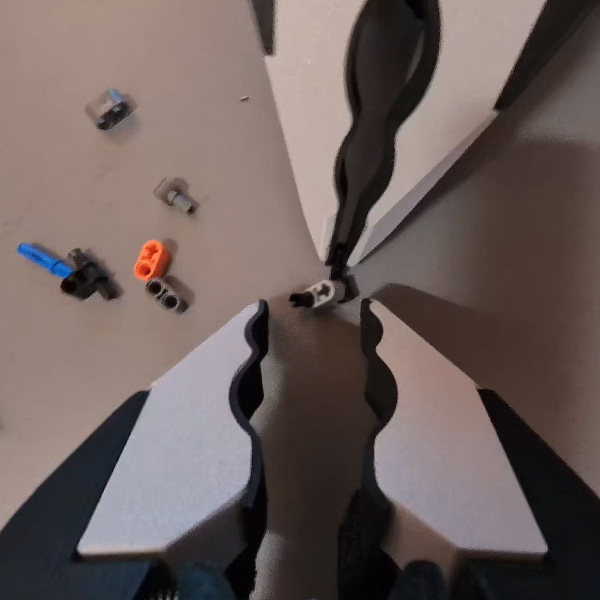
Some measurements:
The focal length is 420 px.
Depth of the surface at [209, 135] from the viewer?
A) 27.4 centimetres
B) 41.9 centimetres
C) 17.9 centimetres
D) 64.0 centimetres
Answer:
C
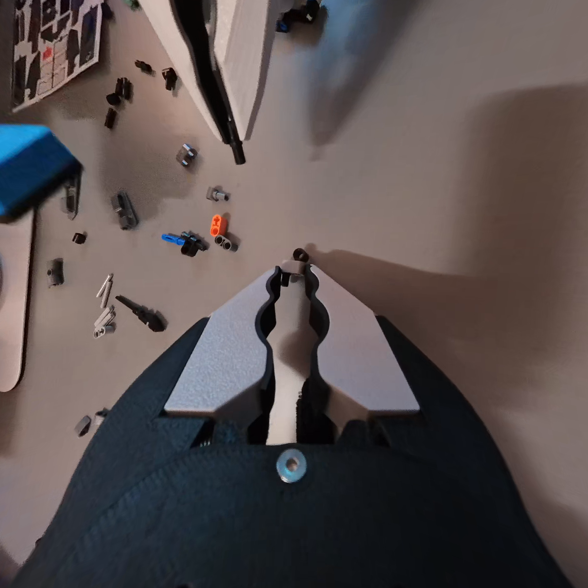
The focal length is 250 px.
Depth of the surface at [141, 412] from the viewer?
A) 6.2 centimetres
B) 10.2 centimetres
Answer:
A
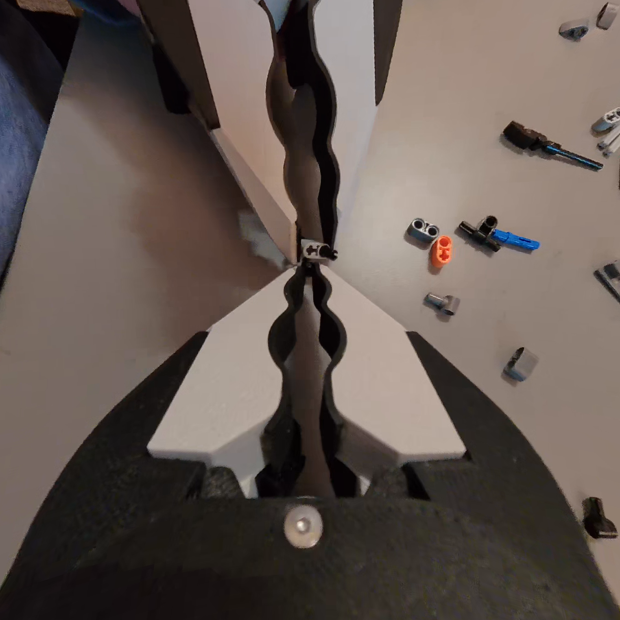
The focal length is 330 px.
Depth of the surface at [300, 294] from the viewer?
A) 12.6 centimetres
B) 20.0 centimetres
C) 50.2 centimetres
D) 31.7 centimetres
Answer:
A
